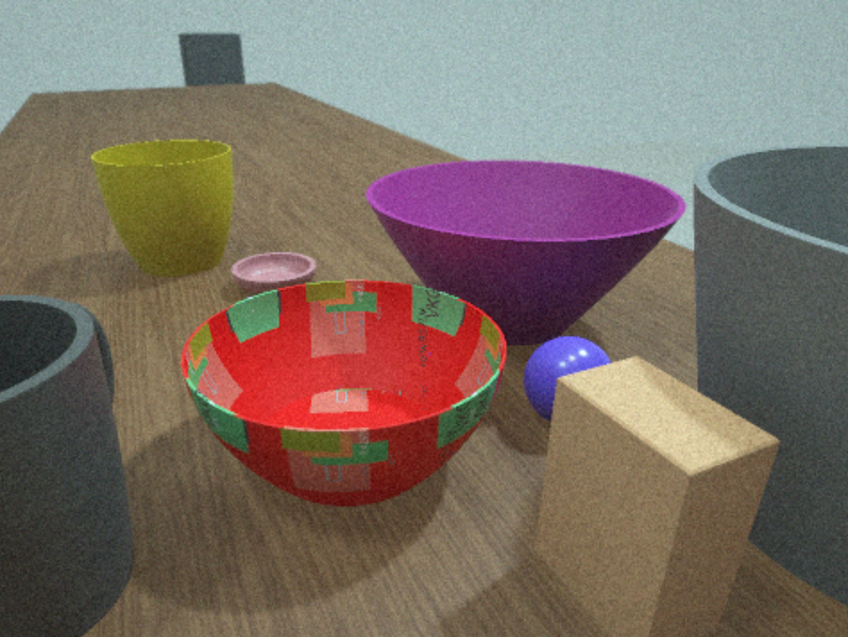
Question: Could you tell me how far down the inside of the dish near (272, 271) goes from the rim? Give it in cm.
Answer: approx. 1.1 cm

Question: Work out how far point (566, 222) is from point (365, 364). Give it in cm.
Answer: approx. 18.2 cm

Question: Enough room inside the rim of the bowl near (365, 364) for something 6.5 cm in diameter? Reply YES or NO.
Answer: YES

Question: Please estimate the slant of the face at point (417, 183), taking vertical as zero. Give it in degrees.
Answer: approx. 28 deg

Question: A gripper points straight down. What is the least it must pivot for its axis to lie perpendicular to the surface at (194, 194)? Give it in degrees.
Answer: approx. 85 deg

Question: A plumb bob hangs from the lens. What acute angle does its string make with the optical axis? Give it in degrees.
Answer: approx. 65 deg

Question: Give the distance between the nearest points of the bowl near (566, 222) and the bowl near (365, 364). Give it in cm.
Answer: approx. 2.0 cm

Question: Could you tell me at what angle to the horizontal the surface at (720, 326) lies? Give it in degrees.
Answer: approx. 78 deg

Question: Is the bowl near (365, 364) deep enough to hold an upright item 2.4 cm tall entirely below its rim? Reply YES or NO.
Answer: YES

